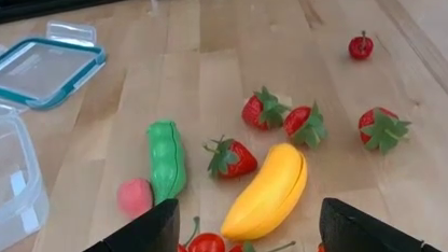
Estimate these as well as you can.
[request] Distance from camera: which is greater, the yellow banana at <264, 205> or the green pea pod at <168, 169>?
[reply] green pea pod
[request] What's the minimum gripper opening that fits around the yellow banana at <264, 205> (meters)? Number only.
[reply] 0.034
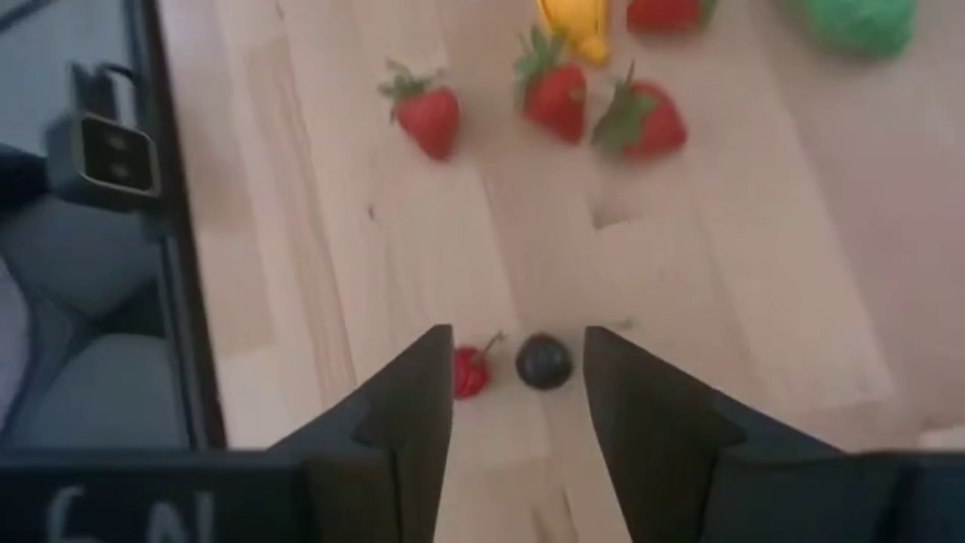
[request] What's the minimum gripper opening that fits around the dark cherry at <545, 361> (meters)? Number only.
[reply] 0.025
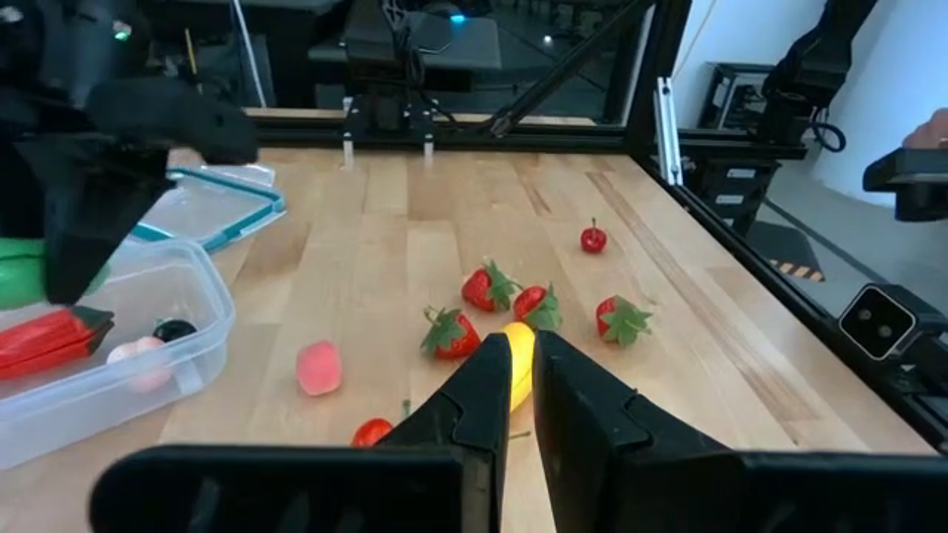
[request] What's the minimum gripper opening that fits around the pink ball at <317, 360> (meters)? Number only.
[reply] 0.027
